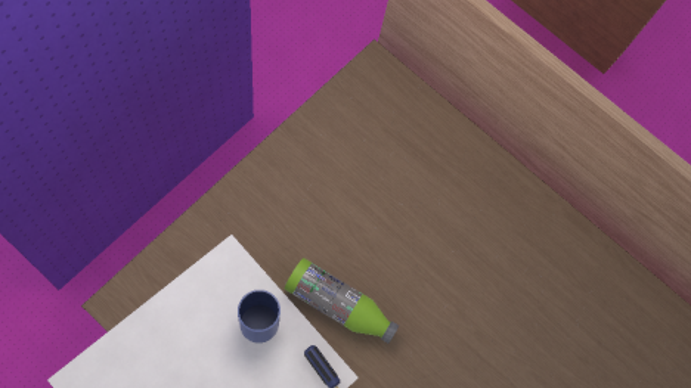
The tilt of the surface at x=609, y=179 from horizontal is 90°.
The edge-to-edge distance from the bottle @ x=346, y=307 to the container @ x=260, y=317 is 2.8 centimetres.
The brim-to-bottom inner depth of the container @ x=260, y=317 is 8.2 centimetres.
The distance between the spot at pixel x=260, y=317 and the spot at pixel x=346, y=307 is 12.8 centimetres.
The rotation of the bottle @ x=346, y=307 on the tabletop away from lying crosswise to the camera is 31°.
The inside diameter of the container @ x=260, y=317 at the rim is 5.2 centimetres.
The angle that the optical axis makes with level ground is 69°.
